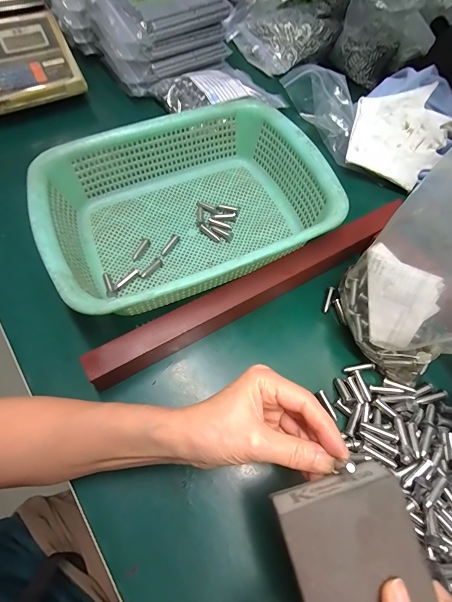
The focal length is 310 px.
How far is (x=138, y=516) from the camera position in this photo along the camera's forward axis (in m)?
0.244

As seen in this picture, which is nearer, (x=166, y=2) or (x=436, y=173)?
(x=436, y=173)

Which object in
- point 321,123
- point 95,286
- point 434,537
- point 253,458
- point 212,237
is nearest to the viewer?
point 253,458

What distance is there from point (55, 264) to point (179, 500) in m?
0.225

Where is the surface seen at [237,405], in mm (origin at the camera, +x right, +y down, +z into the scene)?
(8, 70, 206)

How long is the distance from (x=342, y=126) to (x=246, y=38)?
30.2 cm

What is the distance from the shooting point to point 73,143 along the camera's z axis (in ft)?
1.090

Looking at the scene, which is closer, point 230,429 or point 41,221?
point 230,429

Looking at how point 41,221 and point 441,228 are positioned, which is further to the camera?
point 41,221

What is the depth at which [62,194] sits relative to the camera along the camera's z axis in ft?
1.113

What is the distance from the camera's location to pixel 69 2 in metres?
0.472

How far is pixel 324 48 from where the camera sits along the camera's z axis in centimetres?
54.9

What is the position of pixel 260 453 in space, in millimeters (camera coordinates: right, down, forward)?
(21, 93, 187)

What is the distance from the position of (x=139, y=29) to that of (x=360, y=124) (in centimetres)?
33.9

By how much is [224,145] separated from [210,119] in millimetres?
39

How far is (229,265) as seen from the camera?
0.274 meters

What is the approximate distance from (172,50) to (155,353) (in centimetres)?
48.2

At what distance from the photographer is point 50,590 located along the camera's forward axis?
0.304m

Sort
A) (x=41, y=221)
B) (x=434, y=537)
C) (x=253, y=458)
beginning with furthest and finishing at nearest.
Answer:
(x=41, y=221) > (x=434, y=537) > (x=253, y=458)

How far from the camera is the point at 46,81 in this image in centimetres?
44.1

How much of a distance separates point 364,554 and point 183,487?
0.147 meters

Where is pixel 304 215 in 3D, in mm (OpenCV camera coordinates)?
(94, -103, 366)

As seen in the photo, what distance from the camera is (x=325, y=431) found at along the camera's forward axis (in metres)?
0.193
